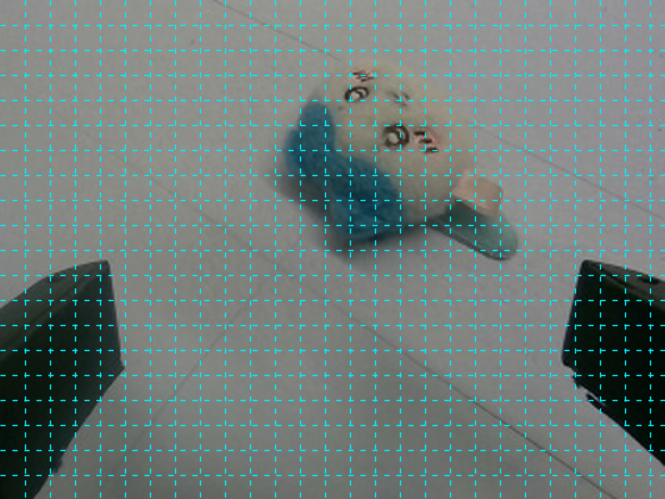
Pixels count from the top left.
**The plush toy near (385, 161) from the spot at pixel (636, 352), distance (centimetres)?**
8.4 centimeters

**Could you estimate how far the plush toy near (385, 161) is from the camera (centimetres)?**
14.2 centimeters from the camera.

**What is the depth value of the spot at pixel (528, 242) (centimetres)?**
The depth is 16.4 centimeters.

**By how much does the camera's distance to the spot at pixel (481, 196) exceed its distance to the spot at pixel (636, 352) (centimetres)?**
Around 7.0 centimeters deeper.

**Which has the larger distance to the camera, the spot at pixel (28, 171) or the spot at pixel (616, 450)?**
The spot at pixel (28, 171) is further away.

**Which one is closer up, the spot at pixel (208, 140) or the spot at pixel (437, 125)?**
I'd say the spot at pixel (437, 125).

